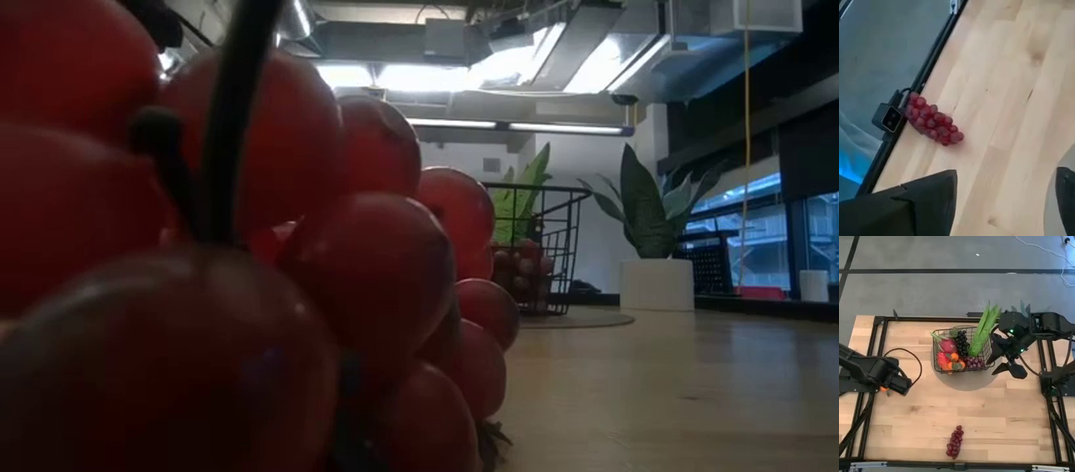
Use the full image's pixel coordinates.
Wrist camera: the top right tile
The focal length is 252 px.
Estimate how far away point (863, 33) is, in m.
2.262
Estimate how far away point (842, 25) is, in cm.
239.7
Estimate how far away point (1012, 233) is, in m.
0.403
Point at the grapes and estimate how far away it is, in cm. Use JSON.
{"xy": [932, 119], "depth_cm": 48.2}
